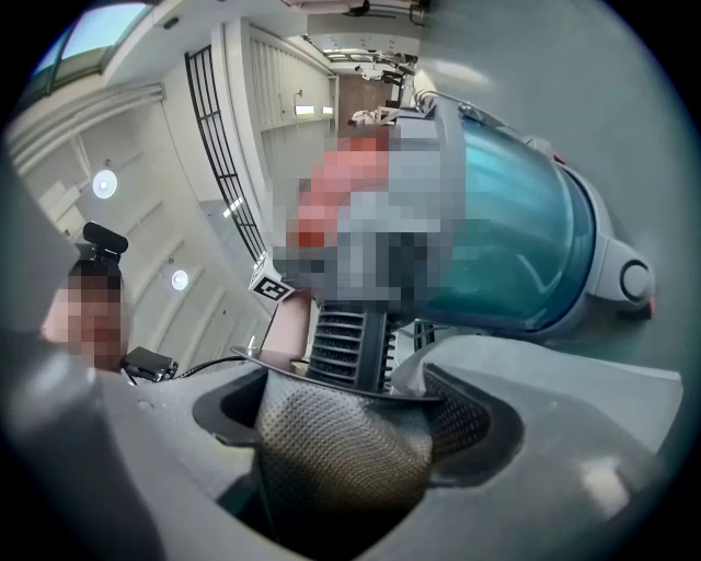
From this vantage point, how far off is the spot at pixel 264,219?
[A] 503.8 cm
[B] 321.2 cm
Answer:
B
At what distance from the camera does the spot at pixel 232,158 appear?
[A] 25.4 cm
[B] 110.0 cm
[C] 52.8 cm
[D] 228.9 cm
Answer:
D
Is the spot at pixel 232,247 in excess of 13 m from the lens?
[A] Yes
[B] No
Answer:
B
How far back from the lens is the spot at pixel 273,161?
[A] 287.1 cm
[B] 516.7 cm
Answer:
A
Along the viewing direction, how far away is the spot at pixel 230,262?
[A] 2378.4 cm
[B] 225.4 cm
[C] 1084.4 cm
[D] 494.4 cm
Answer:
D
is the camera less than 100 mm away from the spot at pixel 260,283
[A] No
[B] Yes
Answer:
A
